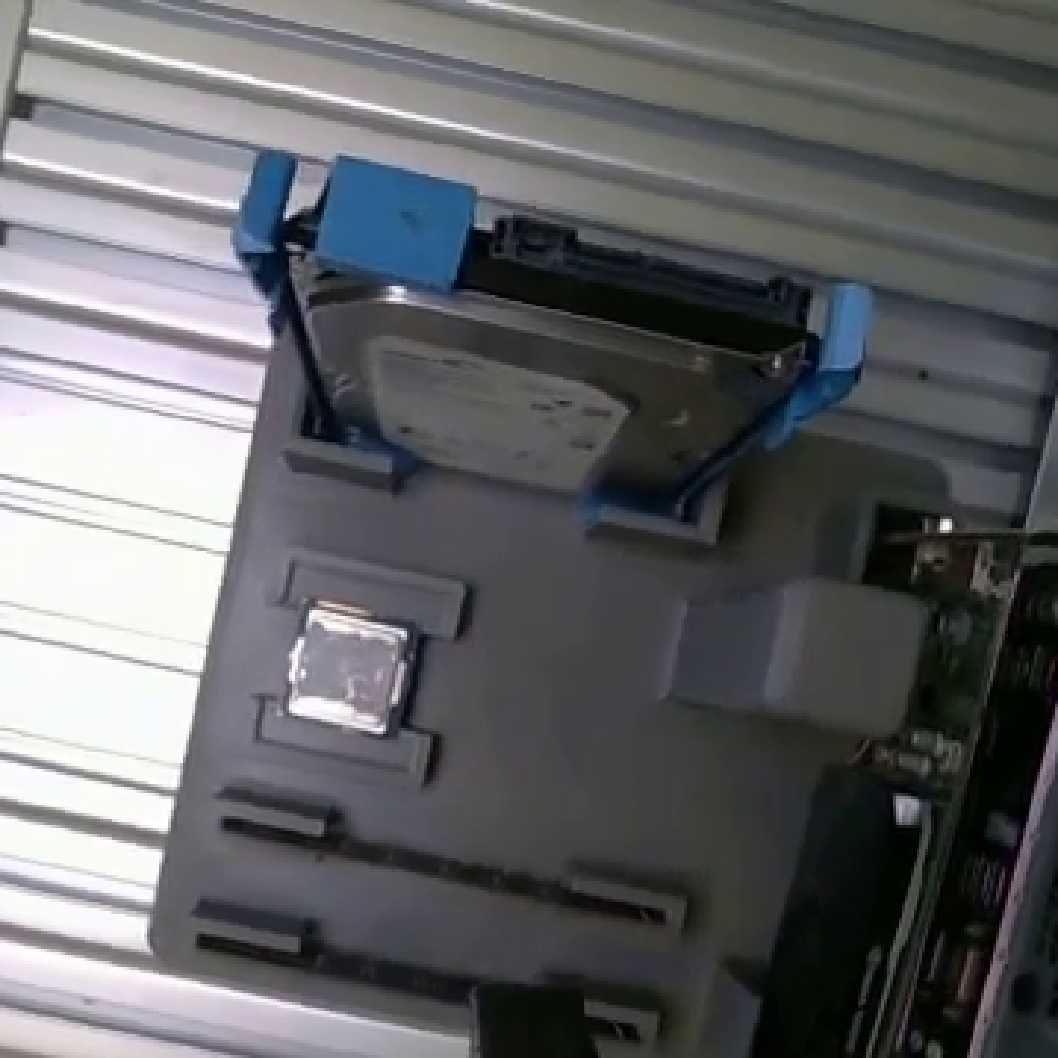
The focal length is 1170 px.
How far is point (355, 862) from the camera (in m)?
0.362
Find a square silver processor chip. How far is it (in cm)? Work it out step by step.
Location: (346, 679)
Endpoints: (289, 657), (408, 682)
Size in the image = sqrt((408 - 289)^2 + (682 - 657)^2) = 122 px
True size ≈ 3.6 cm
Distance = focal length * true size / size in the image = 1170 * 3.6 / 122 = 34.5 cm
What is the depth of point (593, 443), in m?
0.286
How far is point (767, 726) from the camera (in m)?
0.363
